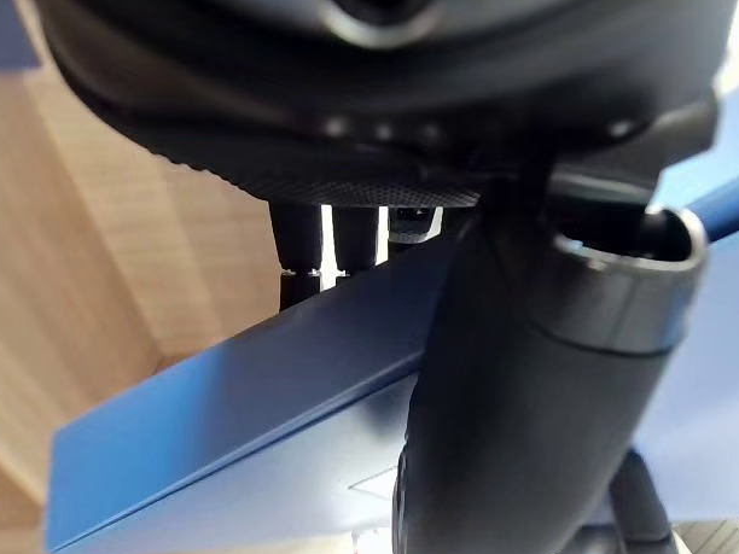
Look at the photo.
The scene depth at point (x=155, y=321) is seventy-four centimetres.
The distance from the camera to the folder at (x=225, y=410) exceeds that to point (x=329, y=161) by four centimetres.
In this image, the depth of point (x=343, y=337) is roughly nine centimetres.
By my estimate, point (x=121, y=34) is four centimetres from the camera.
The estimated depth of point (x=240, y=450) from the camera is nine centimetres.
The segment joining point (x=155, y=321) and the folder at (x=225, y=410) has a length of seventy-five centimetres.
